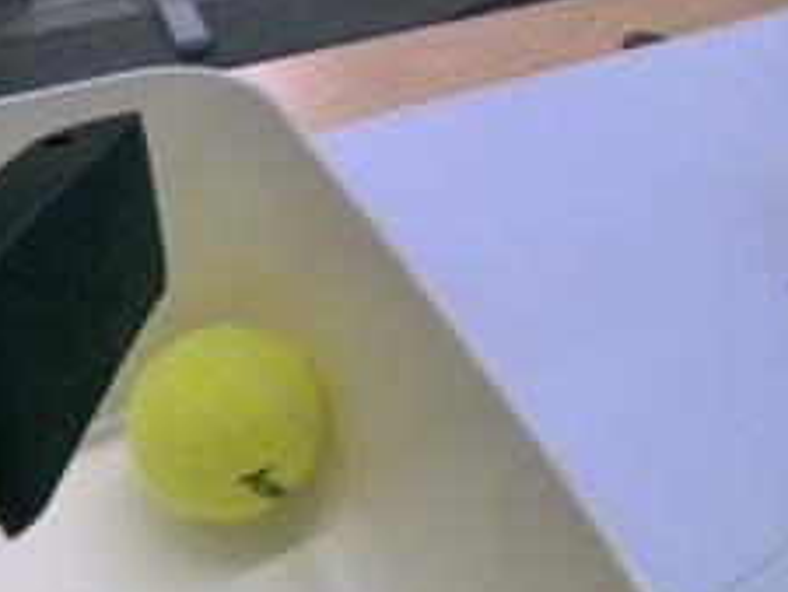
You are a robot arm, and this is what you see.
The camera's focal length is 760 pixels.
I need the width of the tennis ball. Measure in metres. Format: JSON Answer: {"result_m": 0.07}
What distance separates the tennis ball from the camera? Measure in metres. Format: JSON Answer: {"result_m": 0.24}
